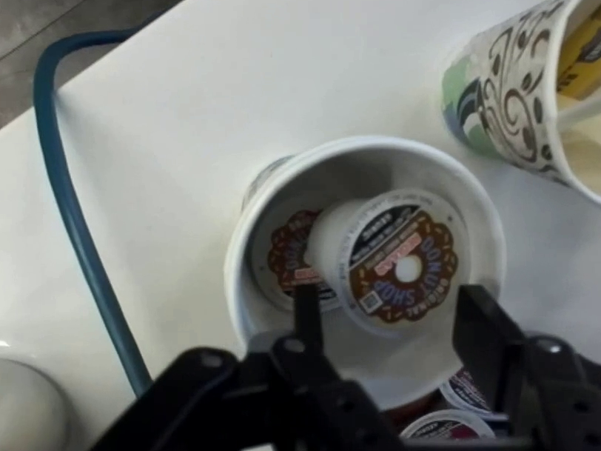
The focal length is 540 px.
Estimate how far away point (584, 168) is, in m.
0.208
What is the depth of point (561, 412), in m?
0.095
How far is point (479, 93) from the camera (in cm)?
22.4
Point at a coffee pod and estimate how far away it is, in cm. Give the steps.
Location: (388, 243)
Edge pixels: (337, 296), (454, 208)
Span in pixels = sqrt((454 - 337)^2 + (296 - 208)^2) = 146 px
True span: about 4.9 cm
Distance = focal length * true span / span in pixels = 540 * 4.9 / 146 = 18.1 cm
